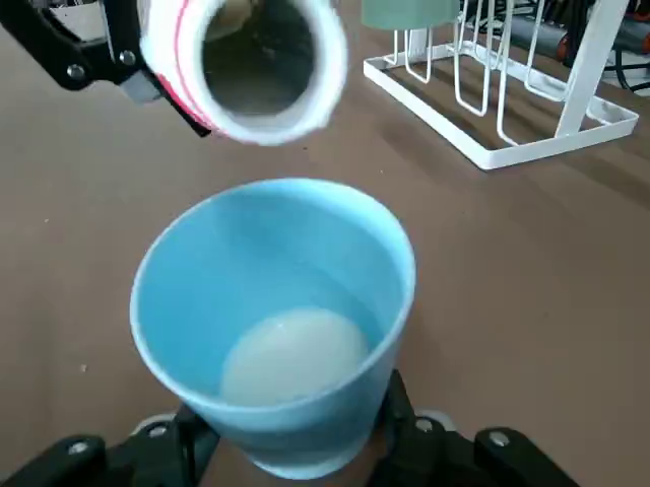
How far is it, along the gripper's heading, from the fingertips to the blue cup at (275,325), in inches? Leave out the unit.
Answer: 0.2
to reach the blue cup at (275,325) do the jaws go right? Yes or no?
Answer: no
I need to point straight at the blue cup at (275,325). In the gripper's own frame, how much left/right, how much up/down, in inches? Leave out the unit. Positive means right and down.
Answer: (-0.5, -0.9)
